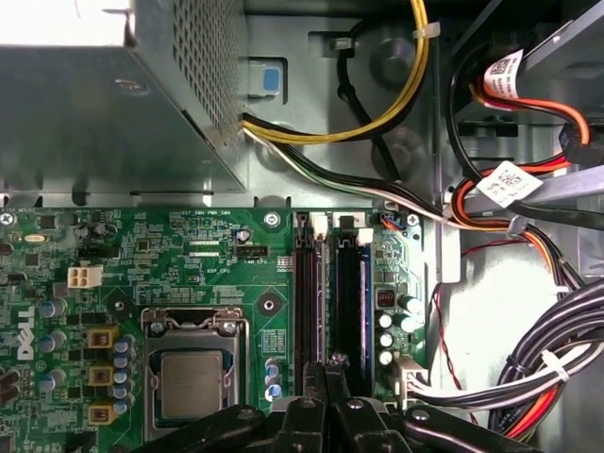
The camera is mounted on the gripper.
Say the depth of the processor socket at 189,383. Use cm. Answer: 18.1 cm
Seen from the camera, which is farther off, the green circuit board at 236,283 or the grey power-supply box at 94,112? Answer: the green circuit board
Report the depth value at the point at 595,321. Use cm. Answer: 13.6 cm
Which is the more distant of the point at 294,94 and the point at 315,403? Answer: the point at 294,94
